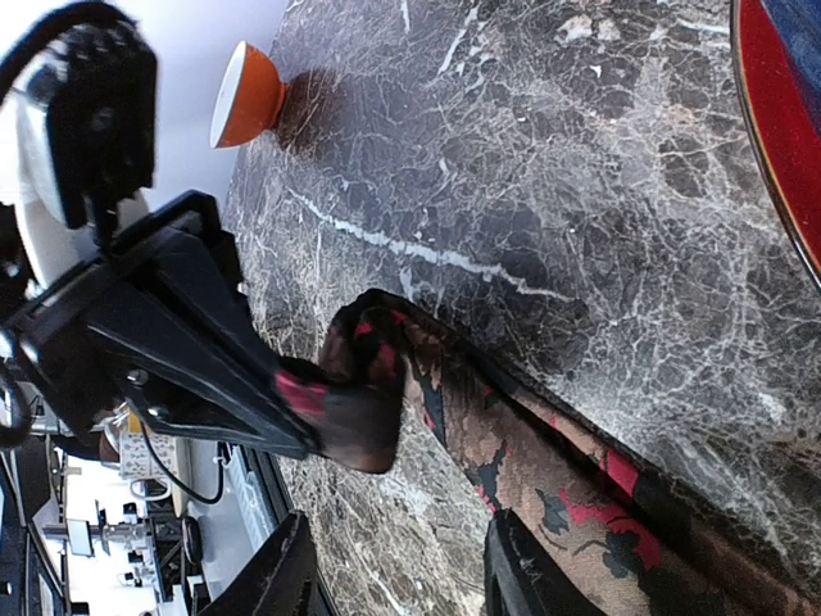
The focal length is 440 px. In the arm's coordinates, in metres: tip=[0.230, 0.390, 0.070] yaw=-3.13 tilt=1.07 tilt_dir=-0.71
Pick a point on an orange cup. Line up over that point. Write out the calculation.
Orange cup: at (252, 90)
Where the gripper would land: (526, 496)
Offset right in the image ~ -0.260 m
Offset up in the image ~ 0.299 m
Image right, in the arm's axes = (cos(yaw), sin(yaw)) = (cos(-3.13), sin(-3.13)) = (-1.000, -0.012)
Image up, in the arm's axes = (-sin(yaw), cos(yaw)) = (0.012, -1.000)
Move = offset right * image right + offset up * image up = -0.260 * (-1.000, -0.012) + 0.299 * (0.012, -1.000) = (0.264, -0.296) m
Target = tip + move = (0.230, 0.390) + (0.264, -0.296) = (0.494, 0.094) m
Length of the move = sqrt(0.264**2 + (-0.296)**2) = 0.397 m
Lined up before moving (within 0.02 m)? 0.397 >= 0.02, so no
